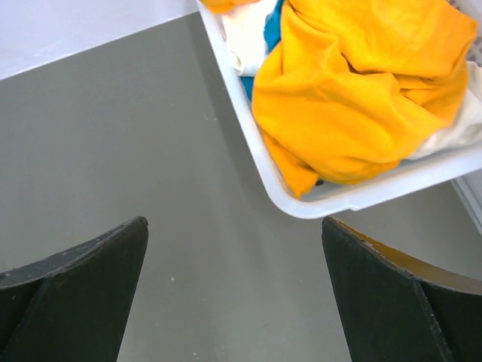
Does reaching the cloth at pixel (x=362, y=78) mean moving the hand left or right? Hmm, right.
